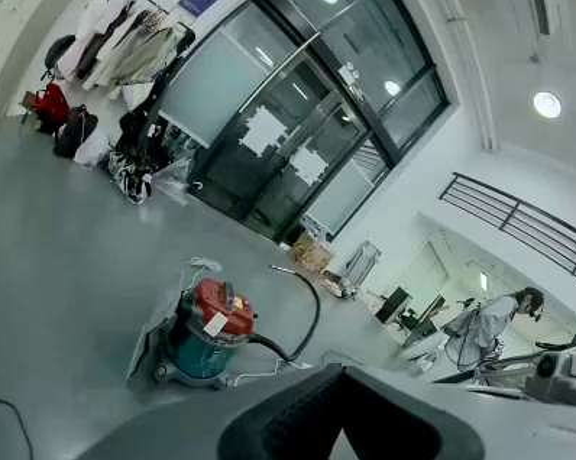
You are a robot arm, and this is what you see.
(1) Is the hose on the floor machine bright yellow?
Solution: No, the hose is black.
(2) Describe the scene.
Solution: This is a tilted, wide view of an indoor space with a grey floor, white walls and dark-framed glass doors. A red and teal machine with a hose sits on the floor, with clothes hanging and bags piled near the doors. A person stands on the right near some equipment.
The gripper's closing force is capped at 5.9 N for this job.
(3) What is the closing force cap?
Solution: The closing force is capped at 5.9 N.
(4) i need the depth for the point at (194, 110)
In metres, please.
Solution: 2.69 meters
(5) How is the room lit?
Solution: It is lit by bright ceiling lights.
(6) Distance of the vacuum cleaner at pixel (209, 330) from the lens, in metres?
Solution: 0.74 meters
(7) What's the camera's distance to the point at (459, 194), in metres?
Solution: 3.94 meters
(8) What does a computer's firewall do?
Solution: It monitors network traffic and blocks connections that break its security rules.
